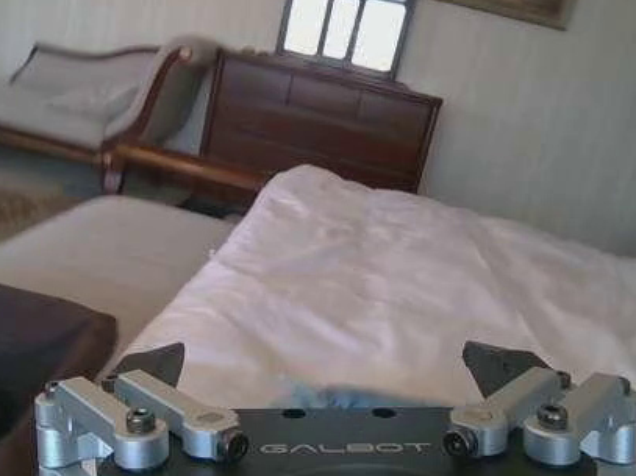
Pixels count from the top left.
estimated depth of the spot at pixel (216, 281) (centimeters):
78
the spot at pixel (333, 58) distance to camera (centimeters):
348
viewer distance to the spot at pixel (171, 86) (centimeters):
297
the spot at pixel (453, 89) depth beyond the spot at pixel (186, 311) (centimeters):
283
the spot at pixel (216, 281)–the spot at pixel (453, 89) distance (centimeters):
301
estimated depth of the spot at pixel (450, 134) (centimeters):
358
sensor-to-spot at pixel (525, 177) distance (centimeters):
362
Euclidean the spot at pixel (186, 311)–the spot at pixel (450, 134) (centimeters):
311
